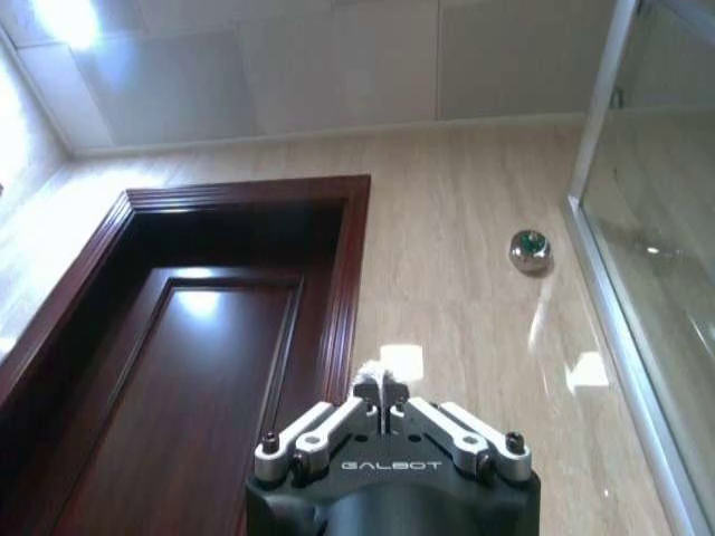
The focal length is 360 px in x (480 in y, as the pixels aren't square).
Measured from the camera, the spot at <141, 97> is 126.8cm away.
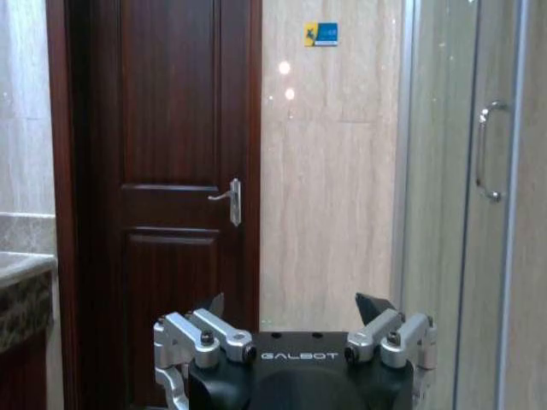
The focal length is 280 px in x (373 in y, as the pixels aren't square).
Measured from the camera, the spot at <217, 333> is 14.0cm away.
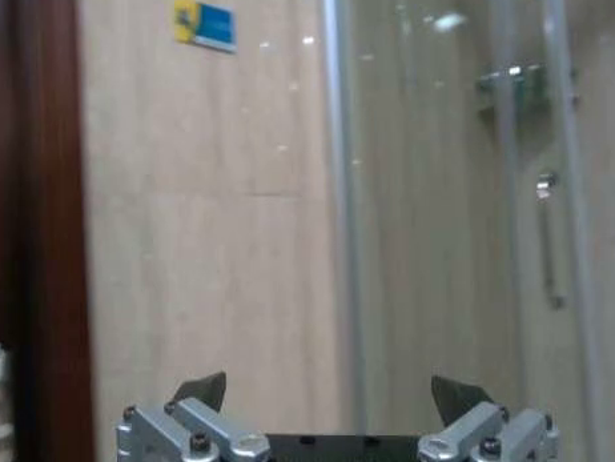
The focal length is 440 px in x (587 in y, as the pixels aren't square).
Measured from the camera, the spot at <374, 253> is 91.8cm away.
